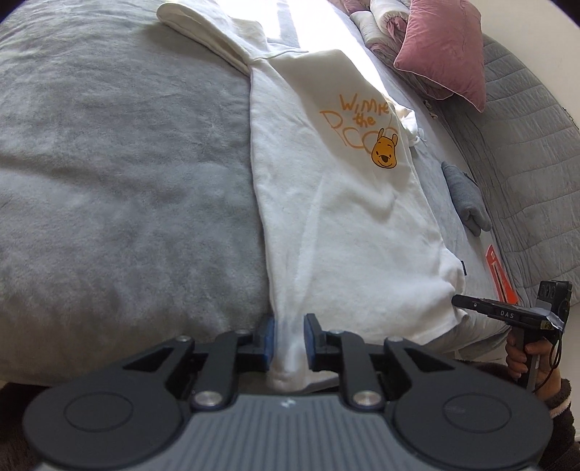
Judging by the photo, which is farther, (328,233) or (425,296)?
(425,296)

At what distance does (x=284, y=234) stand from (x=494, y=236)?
1.001 m

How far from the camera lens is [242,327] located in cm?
14.3

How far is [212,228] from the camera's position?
0.153m

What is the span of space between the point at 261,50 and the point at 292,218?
9.76 inches

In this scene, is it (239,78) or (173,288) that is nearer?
(173,288)

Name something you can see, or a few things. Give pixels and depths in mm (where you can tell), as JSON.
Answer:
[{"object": "grey bed", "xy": [127, 188], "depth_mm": 126}, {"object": "quilted grey headboard", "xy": [525, 163]}, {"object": "pink pillow", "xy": [446, 54], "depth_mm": 668}]

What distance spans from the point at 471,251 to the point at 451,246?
0.174 metres

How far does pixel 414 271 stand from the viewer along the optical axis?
0.280 meters

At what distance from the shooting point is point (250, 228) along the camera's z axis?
17.1cm

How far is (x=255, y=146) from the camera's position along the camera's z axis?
19.7 centimetres

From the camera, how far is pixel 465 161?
2.950 feet

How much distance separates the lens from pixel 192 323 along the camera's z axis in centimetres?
12.6

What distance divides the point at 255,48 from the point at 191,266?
0.922ft

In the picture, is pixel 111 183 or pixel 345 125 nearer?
pixel 111 183

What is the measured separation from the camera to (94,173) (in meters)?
0.115

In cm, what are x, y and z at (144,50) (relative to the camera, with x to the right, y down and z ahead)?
(-12.6, -17.9, 16.1)

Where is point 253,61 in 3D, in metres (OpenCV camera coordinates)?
(-0.038, -0.212, 0.240)
